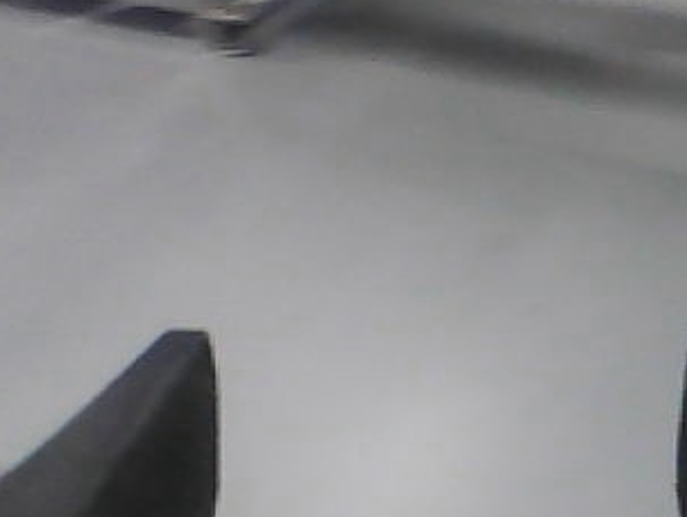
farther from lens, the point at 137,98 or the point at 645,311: the point at 137,98
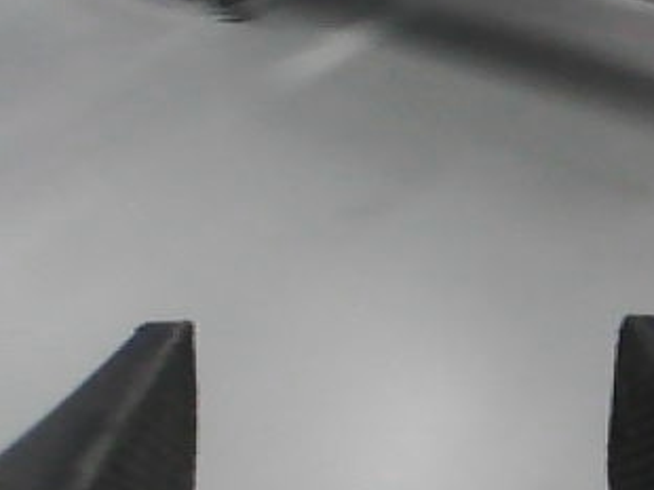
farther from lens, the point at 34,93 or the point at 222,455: the point at 34,93
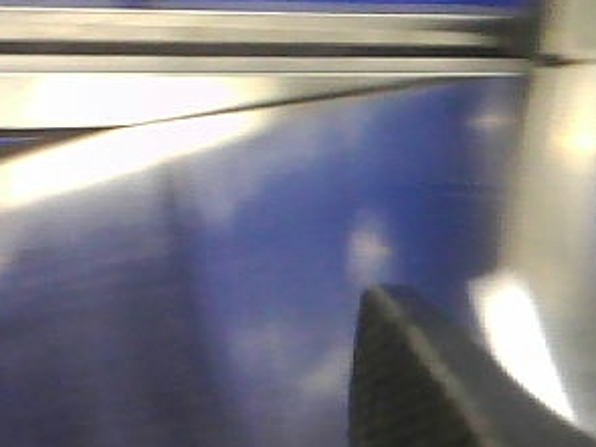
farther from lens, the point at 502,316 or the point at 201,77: the point at 201,77
